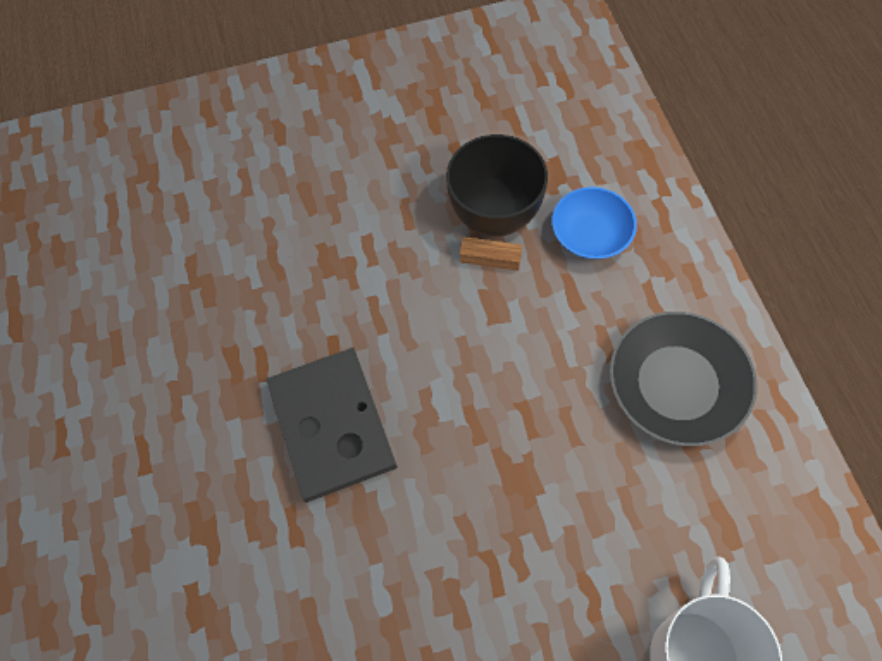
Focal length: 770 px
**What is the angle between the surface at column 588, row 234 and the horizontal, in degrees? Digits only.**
0

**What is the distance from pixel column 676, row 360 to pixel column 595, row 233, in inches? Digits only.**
7

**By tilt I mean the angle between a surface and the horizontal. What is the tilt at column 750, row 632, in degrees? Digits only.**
86

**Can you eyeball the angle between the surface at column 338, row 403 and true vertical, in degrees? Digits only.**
90

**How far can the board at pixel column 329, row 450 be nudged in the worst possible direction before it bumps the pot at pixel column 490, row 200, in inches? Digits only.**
7

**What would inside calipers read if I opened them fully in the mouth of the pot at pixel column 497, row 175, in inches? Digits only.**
4

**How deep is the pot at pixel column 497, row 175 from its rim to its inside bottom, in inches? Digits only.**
2

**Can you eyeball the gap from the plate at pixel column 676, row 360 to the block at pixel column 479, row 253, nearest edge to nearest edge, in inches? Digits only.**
5

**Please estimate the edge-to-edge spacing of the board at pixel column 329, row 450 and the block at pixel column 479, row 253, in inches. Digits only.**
6

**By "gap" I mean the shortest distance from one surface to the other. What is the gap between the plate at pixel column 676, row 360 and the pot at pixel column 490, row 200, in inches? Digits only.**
6

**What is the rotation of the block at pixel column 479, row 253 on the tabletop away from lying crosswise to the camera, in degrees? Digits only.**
10

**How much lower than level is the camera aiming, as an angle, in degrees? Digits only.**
65

